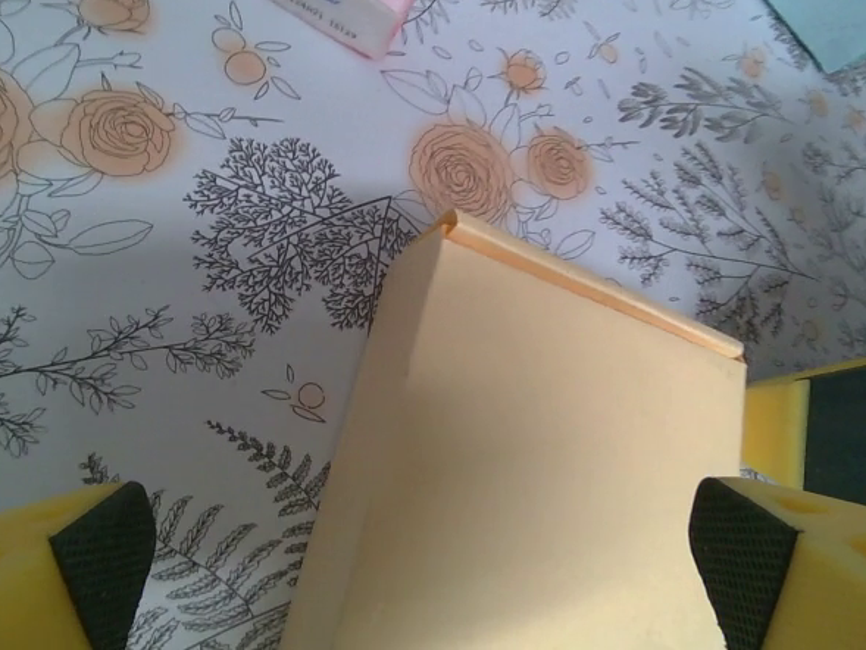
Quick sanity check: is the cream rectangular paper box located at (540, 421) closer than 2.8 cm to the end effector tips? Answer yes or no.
No.
